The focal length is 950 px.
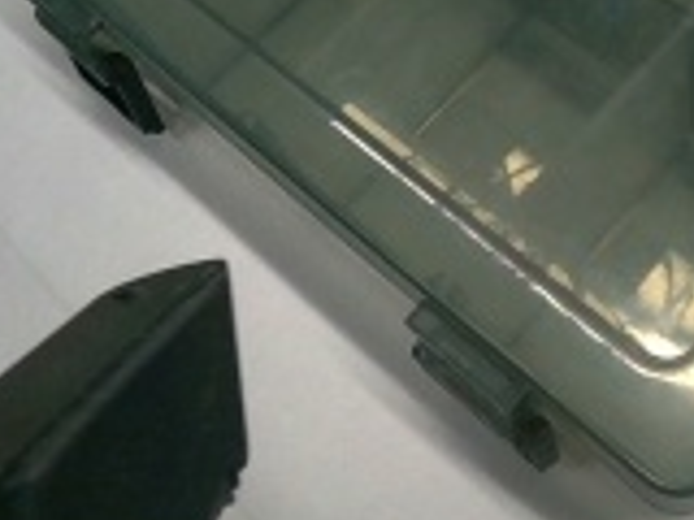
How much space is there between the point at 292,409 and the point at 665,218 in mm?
84

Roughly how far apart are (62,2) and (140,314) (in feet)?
0.431

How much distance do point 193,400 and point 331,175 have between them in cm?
7.4

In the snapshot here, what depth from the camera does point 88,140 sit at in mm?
239

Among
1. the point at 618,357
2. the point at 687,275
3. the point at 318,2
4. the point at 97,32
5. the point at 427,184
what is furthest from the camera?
the point at 318,2

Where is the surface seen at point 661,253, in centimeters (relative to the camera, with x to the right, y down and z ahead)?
(6.2, -0.1, 17.8)

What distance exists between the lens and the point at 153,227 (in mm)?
224

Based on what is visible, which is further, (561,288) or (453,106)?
(453,106)

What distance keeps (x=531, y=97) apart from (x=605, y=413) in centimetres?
9.4

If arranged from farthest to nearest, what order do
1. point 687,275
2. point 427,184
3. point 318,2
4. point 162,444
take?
point 318,2 > point 687,275 > point 427,184 > point 162,444

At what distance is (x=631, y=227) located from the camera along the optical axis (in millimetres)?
182

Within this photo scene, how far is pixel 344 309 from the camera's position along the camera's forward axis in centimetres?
20.1

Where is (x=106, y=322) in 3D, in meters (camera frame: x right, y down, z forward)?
(-0.019, 0.005, 0.085)

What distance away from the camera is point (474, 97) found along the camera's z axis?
8.06 inches

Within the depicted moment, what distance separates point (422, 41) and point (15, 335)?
11.1 cm

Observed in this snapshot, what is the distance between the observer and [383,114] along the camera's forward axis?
193mm

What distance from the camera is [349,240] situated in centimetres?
15.9

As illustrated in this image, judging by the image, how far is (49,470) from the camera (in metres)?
0.066

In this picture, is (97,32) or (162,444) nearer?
(162,444)

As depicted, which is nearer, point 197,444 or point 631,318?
point 197,444

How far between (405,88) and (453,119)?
1.6 cm

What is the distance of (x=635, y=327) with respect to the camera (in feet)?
0.422

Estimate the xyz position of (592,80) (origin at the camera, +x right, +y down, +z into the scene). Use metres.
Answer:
(0.052, -0.039, 0.196)
